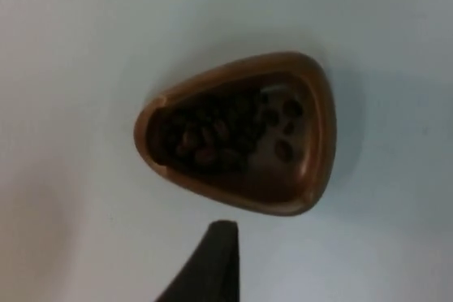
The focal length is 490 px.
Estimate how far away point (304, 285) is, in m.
0.26
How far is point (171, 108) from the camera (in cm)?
23.4
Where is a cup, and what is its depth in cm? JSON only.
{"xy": [312, 157], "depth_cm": 23.2}
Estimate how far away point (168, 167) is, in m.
0.23
